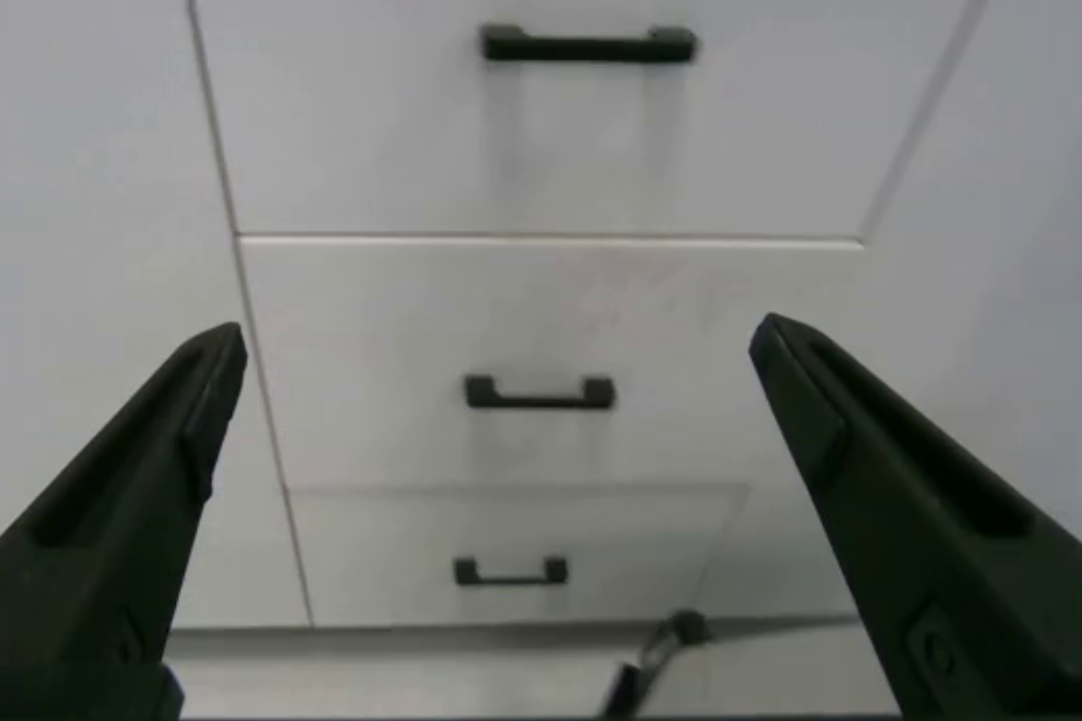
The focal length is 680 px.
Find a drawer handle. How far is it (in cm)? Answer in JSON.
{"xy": [667, 48], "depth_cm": 32.0}
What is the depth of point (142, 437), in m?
0.098
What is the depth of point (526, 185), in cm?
37.6
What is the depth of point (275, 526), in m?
0.544
